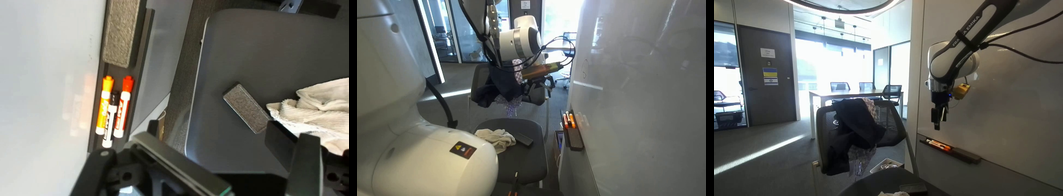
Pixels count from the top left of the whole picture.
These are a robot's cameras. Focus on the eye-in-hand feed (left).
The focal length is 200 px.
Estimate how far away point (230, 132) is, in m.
0.52
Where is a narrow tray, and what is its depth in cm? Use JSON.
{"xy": [117, 70], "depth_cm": 36.4}
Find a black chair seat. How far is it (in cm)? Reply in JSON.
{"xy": [231, 54], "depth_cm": 47.1}
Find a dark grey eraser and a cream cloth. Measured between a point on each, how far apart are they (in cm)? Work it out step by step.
Dark grey eraser: at (246, 107), depth ≈ 45.7 cm
Cream cloth: at (327, 109), depth ≈ 40.0 cm
Offset in the image plane ≈ 14.1 cm
Depth offset = 45.7 - 40.0 = 5.7 cm
Total distance = √(offset in the image plane² + depth offset²) = √(14.1² + 5.7²) = 15.2 cm
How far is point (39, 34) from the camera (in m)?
0.22
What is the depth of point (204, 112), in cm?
52.4
